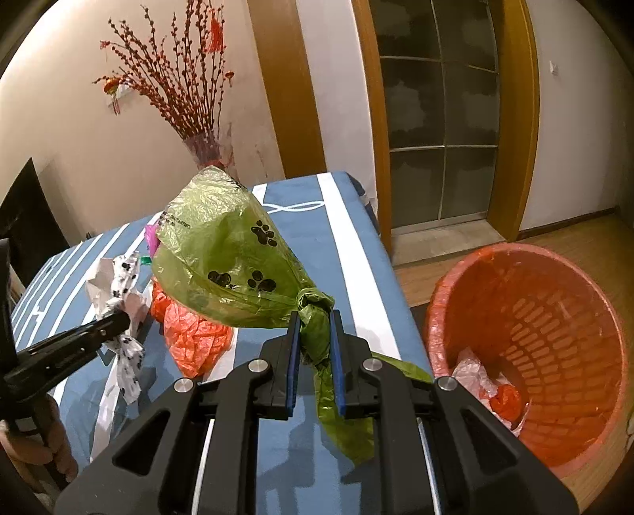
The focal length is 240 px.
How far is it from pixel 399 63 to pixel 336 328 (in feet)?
4.255

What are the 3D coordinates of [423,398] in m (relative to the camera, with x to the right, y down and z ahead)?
(0.035, 0.046, 0.064)

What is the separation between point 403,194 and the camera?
1.334 m

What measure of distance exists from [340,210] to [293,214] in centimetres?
6.9

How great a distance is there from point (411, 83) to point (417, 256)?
0.958 metres

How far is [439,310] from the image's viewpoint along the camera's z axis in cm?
19.8

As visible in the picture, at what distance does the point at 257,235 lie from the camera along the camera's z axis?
0.403 feet

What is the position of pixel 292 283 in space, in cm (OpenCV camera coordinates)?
(-1.2, 1.3, 12.5)

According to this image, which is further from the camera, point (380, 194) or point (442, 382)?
point (380, 194)

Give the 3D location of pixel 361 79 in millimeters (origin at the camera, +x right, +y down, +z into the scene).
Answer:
(162, -638, 693)

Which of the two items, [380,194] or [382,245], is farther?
[380,194]

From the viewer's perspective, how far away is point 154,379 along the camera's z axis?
0.553 feet

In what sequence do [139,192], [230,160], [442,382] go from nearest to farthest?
1. [442,382]
2. [230,160]
3. [139,192]

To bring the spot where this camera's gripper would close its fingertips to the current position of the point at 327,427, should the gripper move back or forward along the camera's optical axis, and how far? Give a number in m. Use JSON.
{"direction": "back", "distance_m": 0.027}

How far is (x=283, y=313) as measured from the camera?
120 mm

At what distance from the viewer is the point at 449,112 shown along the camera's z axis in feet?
3.348

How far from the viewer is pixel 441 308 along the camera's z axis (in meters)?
0.199

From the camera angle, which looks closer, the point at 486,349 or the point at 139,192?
the point at 486,349

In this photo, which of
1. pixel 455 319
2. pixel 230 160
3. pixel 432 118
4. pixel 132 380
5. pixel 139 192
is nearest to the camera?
pixel 132 380

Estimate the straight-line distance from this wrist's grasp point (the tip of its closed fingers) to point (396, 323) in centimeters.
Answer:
8.9

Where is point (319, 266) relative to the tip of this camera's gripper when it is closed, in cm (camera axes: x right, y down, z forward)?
(0.2, -2.8, 13.0)

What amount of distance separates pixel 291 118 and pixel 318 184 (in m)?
0.495

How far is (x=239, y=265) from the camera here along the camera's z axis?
0.385 ft

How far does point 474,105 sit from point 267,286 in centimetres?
154.9

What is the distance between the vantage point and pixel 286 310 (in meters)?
0.120

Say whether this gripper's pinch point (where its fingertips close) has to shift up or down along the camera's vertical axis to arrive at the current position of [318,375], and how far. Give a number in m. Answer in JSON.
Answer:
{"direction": "down", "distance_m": 0.022}

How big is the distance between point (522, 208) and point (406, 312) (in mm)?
1532
